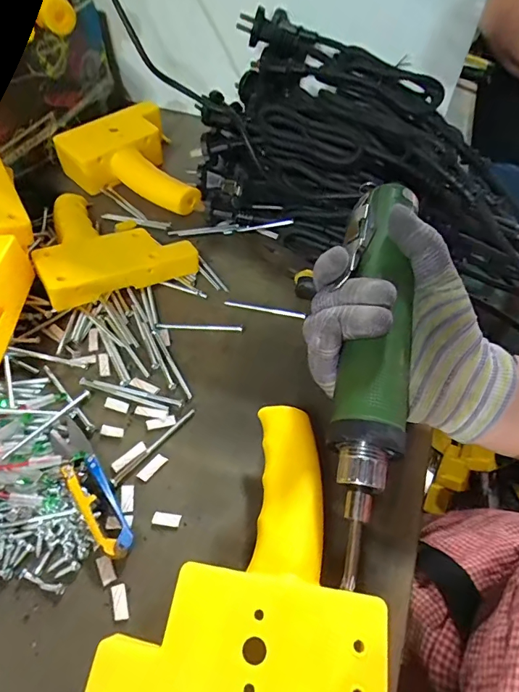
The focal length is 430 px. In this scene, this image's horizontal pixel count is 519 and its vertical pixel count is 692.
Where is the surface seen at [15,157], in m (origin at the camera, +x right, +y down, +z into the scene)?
(-0.248, -0.191, 0.434)

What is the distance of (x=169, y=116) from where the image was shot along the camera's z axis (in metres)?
0.536

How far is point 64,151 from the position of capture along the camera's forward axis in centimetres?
44.1

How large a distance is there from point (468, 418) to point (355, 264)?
114 millimetres

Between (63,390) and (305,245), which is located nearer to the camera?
(63,390)

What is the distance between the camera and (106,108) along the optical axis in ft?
1.782

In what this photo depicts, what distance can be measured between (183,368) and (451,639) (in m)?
0.268

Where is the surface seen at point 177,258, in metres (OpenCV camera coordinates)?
(-0.072, -0.076, 0.373)

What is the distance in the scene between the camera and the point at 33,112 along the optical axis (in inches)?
17.12

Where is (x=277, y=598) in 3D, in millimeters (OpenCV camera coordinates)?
(9, 118, 199)

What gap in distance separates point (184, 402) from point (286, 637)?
0.165 m

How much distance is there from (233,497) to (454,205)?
32.4 centimetres

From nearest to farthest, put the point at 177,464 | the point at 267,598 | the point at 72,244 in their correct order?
the point at 267,598
the point at 177,464
the point at 72,244

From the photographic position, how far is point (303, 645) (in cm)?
19.0

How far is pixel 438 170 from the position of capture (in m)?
0.384

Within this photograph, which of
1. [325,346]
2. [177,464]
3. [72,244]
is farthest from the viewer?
[72,244]

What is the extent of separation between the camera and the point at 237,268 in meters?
0.396

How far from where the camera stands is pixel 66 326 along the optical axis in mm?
347

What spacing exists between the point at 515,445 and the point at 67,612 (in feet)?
0.922

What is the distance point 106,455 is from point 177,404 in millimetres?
58

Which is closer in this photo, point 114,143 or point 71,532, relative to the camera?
point 71,532

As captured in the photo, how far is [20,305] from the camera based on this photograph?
0.324 metres

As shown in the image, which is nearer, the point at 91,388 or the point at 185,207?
the point at 91,388
